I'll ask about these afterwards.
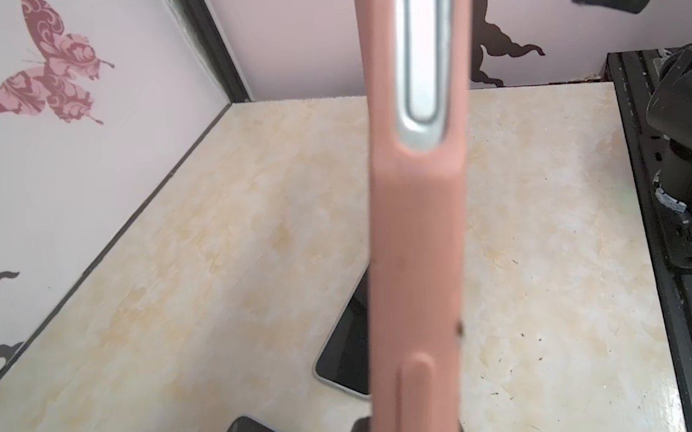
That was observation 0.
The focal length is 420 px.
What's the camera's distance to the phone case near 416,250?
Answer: 1.7 inches
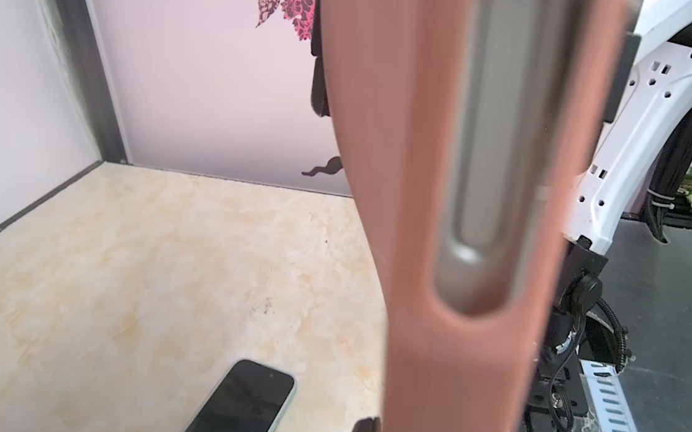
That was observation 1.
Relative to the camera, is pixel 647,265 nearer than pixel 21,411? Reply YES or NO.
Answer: NO
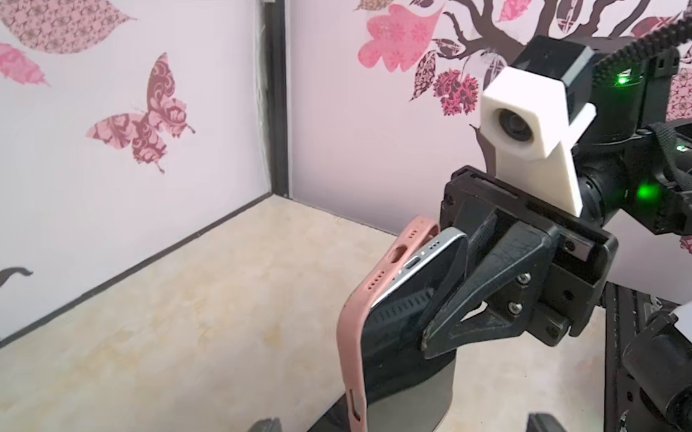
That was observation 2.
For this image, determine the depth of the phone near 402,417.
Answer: 8.2 inches
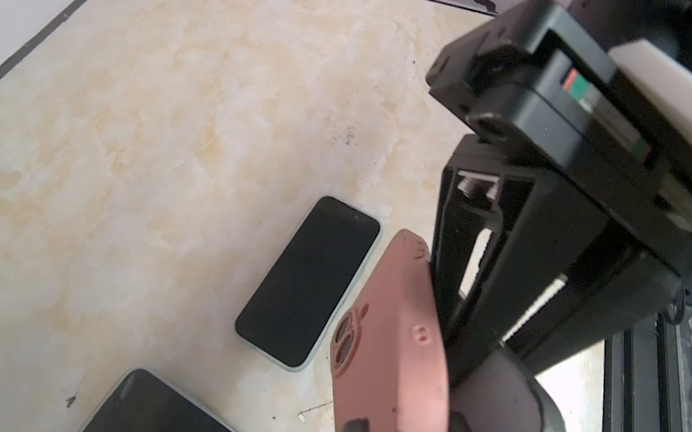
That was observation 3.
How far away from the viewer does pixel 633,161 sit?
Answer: 3.6 inches
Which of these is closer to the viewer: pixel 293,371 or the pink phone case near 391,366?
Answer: the pink phone case near 391,366
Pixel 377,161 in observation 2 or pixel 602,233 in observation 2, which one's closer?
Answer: pixel 602,233 in observation 2
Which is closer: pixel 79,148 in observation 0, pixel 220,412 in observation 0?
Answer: pixel 220,412 in observation 0
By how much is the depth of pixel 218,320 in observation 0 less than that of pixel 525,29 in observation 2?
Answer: 5.2 inches
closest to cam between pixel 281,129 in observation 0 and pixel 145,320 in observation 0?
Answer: pixel 145,320 in observation 0
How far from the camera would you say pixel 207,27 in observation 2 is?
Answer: 30.9 inches
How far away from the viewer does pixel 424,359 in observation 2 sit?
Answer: 7.7 inches
